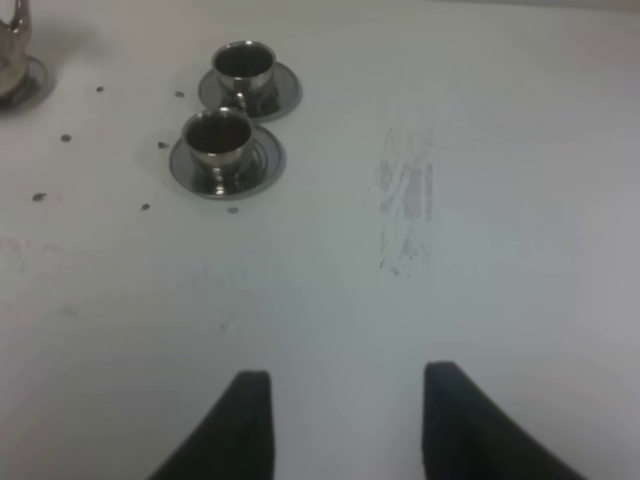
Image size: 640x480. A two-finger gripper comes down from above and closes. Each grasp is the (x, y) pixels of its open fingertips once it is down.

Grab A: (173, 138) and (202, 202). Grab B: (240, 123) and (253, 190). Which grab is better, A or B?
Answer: B

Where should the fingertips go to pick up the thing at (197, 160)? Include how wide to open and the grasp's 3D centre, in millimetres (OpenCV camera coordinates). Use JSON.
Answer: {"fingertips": [[179, 178], [272, 152]], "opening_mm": 81, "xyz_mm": [-80, -64, 511]}

